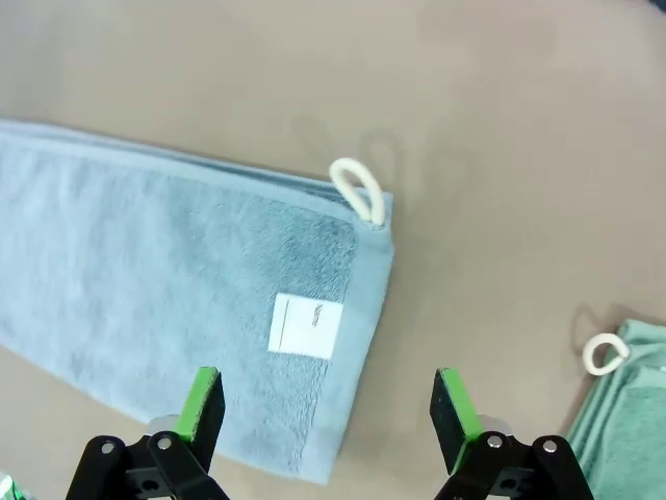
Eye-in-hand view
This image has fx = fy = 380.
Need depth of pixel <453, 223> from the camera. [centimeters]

Approximately 18 centimeters

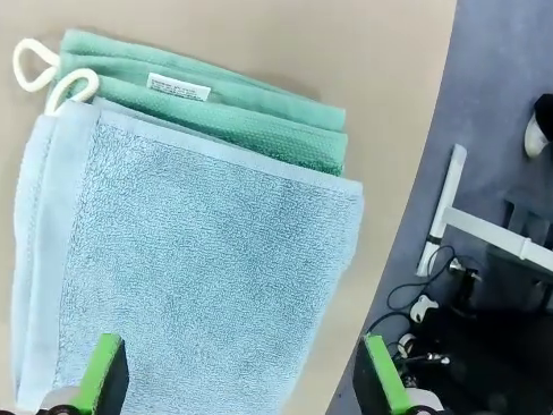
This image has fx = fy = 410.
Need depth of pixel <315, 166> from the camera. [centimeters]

Approximately 24 centimeters

